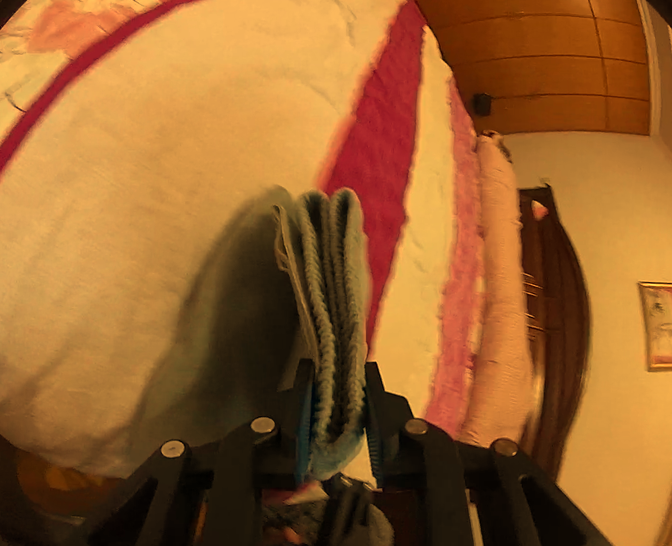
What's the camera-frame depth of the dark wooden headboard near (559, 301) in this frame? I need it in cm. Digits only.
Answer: 131.9
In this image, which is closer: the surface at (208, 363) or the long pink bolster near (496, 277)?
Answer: surface at (208, 363)
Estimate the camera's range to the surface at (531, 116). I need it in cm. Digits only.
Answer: 205.9
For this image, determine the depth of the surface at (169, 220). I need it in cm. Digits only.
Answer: 15.6
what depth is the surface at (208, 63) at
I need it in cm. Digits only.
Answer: 16.6
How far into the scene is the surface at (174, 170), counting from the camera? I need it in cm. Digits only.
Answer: 15.7
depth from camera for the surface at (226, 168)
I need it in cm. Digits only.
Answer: 19.0
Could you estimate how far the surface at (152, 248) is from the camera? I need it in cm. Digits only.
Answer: 14.7
